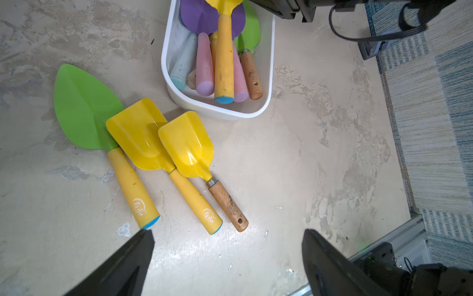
The TCP reaches the storage box @ (x=219, y=112) after a tool-frame translation of 1.2 centimeters to the left, 1.9 centimeters up and 16.4 centimeters forward.
